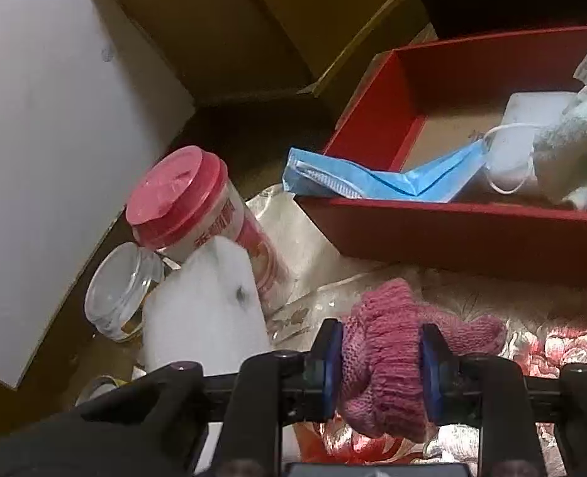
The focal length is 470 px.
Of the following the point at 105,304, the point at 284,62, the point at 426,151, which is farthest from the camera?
the point at 284,62

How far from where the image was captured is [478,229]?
0.246 m

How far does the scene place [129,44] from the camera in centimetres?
103.3

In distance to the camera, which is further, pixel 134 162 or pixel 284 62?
pixel 134 162

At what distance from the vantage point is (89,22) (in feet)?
3.122

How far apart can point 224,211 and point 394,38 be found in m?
0.845

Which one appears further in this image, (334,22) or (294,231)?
(334,22)

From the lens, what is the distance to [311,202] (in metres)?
0.325

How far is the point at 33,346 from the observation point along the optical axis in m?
0.999

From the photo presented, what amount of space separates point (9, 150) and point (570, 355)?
3.512 feet

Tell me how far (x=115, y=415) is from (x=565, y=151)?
268 millimetres

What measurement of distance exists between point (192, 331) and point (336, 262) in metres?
0.210

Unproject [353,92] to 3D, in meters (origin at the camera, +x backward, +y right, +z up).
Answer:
(-0.938, 0.120, 0.302)

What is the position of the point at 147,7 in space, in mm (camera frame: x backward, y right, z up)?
(-933, -348, 508)

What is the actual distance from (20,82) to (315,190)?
2.963ft

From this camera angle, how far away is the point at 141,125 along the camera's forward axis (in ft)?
3.620

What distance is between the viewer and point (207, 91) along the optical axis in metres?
1.115

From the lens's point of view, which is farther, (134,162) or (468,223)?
(134,162)

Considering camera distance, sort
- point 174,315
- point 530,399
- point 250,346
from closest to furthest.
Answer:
1. point 530,399
2. point 250,346
3. point 174,315

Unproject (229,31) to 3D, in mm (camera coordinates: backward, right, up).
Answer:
(-861, -137, 402)

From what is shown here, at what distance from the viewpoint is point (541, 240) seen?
22.3cm

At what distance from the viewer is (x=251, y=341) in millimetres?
163

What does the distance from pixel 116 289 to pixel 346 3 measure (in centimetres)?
81.0
